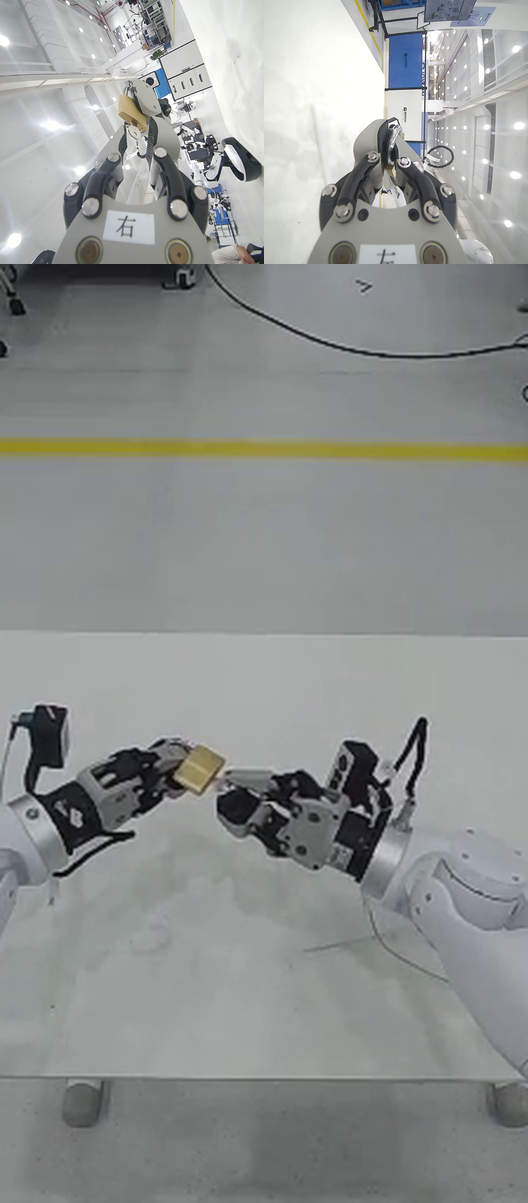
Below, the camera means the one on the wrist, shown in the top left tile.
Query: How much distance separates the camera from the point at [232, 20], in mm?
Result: 163 millimetres from the camera.
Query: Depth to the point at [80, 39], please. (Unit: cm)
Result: Close to 528.2 centimetres.
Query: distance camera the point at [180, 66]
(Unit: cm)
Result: Depth: 164.9 centimetres.
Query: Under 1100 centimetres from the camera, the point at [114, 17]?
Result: Yes
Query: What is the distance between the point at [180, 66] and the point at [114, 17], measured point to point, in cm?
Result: roughly 741.3 centimetres
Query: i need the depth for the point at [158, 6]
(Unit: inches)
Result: The depth is 158.1 inches.
